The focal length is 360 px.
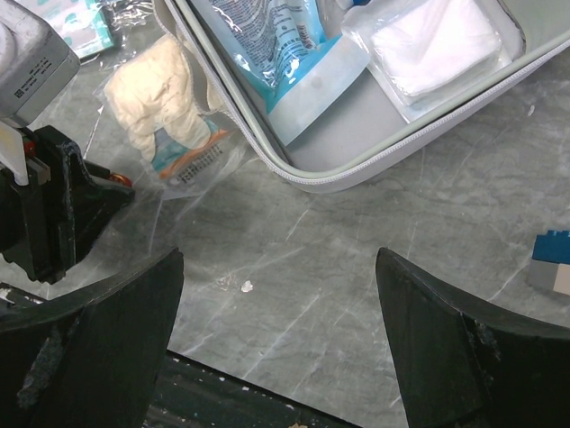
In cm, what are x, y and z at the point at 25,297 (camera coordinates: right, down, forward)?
(-22.6, 7.3, 30.9)

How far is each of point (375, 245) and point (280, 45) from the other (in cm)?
16.5

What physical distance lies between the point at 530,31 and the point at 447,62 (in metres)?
0.07

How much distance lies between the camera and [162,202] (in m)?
0.30

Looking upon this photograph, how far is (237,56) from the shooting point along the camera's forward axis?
0.26 metres

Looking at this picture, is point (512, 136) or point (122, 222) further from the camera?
point (122, 222)

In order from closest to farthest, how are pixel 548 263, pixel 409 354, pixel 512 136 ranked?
pixel 409 354, pixel 548 263, pixel 512 136

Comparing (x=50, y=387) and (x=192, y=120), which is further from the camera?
(x=192, y=120)

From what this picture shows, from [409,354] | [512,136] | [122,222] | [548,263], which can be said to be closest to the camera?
[409,354]

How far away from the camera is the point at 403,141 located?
19.6 cm

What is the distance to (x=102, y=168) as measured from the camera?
28.1cm

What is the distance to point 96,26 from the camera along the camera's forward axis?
11.53 inches

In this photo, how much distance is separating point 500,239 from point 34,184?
30.7cm

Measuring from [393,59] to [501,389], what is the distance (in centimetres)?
25.0

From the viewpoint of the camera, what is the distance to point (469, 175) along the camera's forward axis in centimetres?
27.3

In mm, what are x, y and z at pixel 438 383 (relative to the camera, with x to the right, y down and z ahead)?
(37, 41, 84)

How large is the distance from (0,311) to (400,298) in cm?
35.0

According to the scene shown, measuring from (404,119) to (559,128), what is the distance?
0.12m

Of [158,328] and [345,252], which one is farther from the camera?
[345,252]

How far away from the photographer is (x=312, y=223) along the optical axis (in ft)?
0.93

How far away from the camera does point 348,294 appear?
0.28 meters

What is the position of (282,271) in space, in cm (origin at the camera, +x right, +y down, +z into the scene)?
(-0.2, 4.7, 28.6)

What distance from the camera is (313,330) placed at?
11.11 inches
